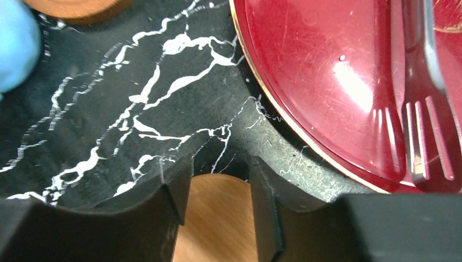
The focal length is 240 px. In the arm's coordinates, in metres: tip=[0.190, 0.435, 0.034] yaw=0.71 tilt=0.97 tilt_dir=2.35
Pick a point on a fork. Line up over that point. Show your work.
Fork: at (425, 136)
Where the gripper would land: (222, 160)
Error right in the picture ≈ 0.120 m
Error up in the picture ≈ 0.013 m
Picture right, in the arm's axes = (cos(yaw), sin(yaw)) = (cos(0.71), sin(0.71)) = (0.758, 0.652)
Picture up, in the arm's axes = (-sin(yaw), cos(yaw)) = (-0.652, 0.758)
Move = error right × picture right + error up × picture up = 0.120 × (0.758, 0.652) + 0.013 × (-0.652, 0.758) = (0.082, 0.088) m
Target = tip + move = (0.190, 0.435) + (0.082, 0.088) = (0.272, 0.523) m
Length of the move = √(0.082² + 0.088²) = 0.120 m
Already lined up (within 0.02 m)? 0.120 ≥ 0.02, so no
